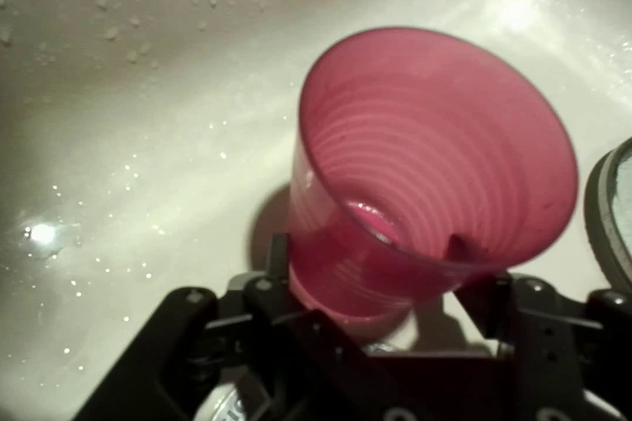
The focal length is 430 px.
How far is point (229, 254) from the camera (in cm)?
17.1
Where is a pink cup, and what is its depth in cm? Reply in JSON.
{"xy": [435, 174], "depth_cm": 15.2}
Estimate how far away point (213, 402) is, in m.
0.143
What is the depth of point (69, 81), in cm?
15.5
